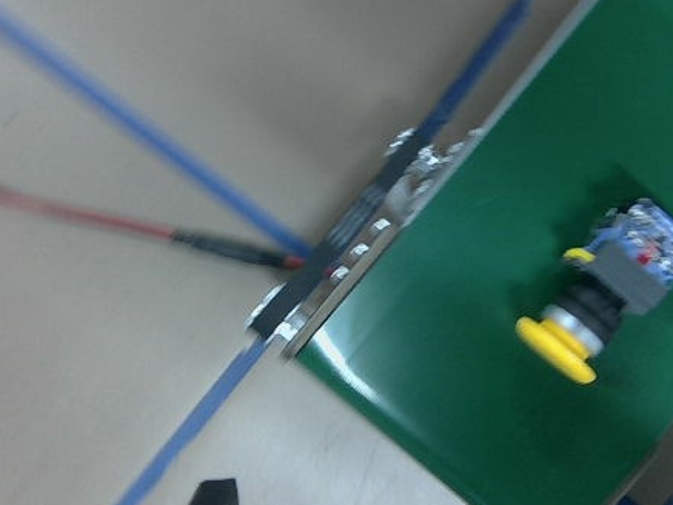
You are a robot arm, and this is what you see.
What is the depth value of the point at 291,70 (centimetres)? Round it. approx. 41 centimetres
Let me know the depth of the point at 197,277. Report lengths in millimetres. approx. 422 millimetres
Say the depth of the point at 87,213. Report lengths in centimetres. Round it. approx. 42 centimetres
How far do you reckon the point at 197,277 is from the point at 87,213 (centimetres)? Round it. approx. 7 centimetres
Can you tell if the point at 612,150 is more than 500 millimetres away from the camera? no
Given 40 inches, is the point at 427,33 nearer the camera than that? yes
